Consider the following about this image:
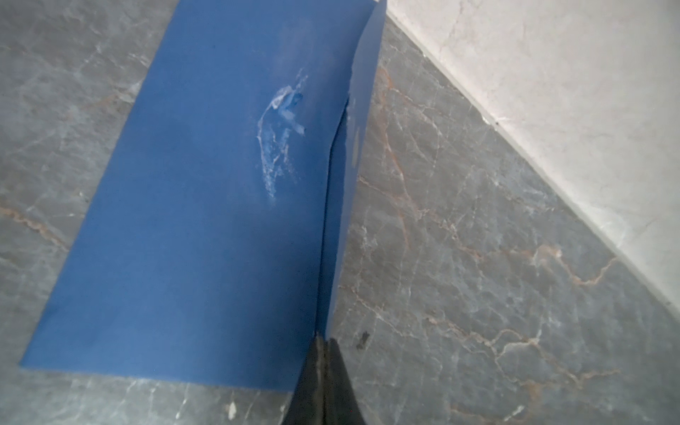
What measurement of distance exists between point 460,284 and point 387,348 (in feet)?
0.201

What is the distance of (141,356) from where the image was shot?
9.3cm

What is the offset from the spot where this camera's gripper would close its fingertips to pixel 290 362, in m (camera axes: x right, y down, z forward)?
(-0.015, 0.014, 0.014)

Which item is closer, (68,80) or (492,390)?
(68,80)

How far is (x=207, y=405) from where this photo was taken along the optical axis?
98 millimetres

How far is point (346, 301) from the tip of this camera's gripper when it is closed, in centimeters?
3.2

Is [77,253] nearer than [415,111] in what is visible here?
Yes

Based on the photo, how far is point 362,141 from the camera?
0.467 feet

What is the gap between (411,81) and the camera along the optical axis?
0.163m

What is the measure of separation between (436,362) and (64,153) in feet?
0.658

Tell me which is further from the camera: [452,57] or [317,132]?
[452,57]

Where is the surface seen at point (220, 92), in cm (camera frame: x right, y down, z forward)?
(-5.2, -5.6, 11.9)

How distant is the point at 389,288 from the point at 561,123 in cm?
18.5

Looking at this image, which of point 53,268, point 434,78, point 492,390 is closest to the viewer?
point 53,268

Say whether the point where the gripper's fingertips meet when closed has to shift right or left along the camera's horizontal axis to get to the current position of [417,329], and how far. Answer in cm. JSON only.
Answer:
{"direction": "right", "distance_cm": 5.3}

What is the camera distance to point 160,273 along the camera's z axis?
0.099 m

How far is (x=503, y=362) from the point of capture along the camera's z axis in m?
0.149

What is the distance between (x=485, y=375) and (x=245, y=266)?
0.504 ft

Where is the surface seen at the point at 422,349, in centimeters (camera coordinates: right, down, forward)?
(5.4, 7.1, 13.3)

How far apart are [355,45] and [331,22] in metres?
0.018

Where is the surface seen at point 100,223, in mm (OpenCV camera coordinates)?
(-90, 4, 96)

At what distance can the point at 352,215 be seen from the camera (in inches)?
5.22

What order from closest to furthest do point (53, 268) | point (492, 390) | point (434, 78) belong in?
point (53, 268), point (492, 390), point (434, 78)

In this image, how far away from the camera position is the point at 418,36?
17.4 centimetres

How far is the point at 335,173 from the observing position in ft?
0.424

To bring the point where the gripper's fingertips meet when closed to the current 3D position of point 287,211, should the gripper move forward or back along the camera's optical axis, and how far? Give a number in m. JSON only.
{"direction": "forward", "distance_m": 0.024}

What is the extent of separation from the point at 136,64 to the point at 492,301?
0.233 metres
